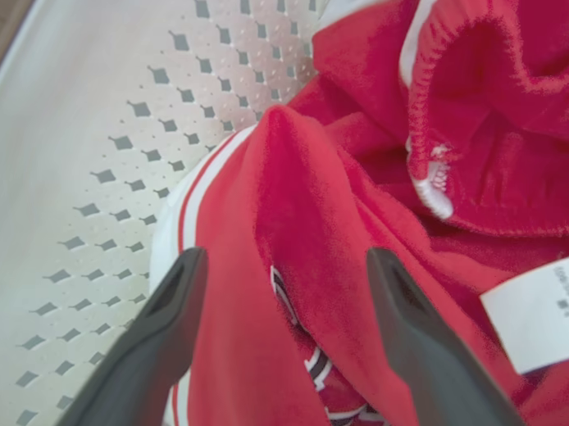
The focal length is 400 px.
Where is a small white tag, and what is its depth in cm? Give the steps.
Pixel: (547, 305)
Opposite edges: (534, 268), (566, 359)
Apparent span = √((566 - 534)² + (359 - 268)²) = 96 px
True span ≈ 2.6 cm
Distance from the camera = focal length · true span / apparent span = 400 · 2.6 / 96 = 10.8 cm
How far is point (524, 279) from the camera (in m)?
0.118
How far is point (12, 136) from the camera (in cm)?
10.4
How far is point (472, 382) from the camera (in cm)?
6.6
